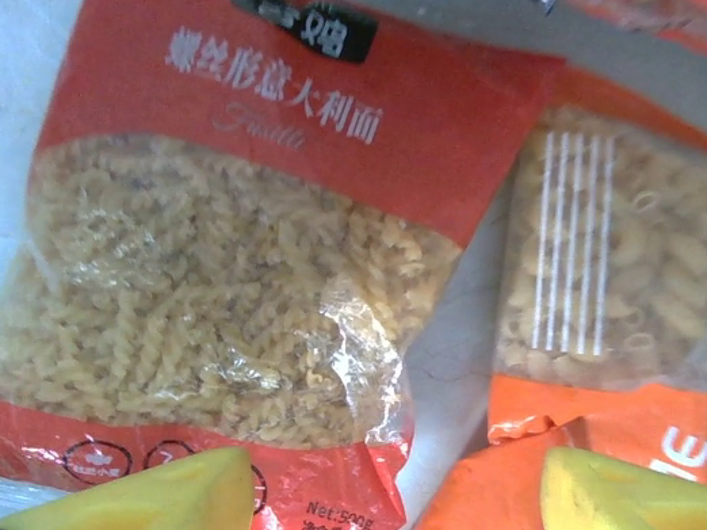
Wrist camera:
[request] How far from the camera would you say the orange bag at [646, 355] is, in centimetres?
[reply] 19 centimeters
[request] my fingertips and the red bag at [239, 260]: how far apart, in centimetres?
[reply] 11 centimeters
